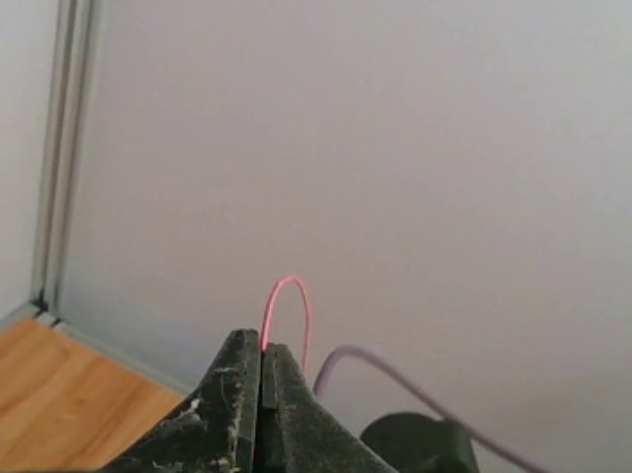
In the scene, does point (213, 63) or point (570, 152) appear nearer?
point (570, 152)

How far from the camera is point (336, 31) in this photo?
722 millimetres

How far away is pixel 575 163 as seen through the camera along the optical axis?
0.691 meters

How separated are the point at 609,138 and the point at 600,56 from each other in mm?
76

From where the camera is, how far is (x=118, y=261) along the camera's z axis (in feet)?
3.066

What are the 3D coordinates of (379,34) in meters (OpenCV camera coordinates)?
(0.062, -0.200, 0.708)

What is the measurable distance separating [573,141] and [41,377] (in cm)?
66.0

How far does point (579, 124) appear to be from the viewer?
67.7 cm

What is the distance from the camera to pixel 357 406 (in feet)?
2.900

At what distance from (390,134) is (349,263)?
16.0 cm

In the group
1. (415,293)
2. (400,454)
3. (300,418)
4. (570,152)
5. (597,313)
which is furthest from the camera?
(415,293)

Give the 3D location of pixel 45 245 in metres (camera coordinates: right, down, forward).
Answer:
(-0.373, 0.012, 0.936)

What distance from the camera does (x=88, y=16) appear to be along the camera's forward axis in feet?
2.613

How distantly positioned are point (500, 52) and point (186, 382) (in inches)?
22.94

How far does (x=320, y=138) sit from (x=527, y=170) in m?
0.217

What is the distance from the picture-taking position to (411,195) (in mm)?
758

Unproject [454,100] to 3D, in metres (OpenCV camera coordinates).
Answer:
(0.135, -0.133, 0.707)

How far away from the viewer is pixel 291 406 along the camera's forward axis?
10.3 centimetres

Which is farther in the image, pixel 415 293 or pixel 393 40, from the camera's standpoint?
pixel 415 293

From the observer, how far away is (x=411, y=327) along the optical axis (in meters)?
0.818

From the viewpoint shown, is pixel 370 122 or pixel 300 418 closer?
pixel 300 418

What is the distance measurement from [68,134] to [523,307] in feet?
1.897

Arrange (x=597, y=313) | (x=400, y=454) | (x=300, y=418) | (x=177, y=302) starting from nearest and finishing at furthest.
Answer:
(x=300, y=418), (x=400, y=454), (x=597, y=313), (x=177, y=302)
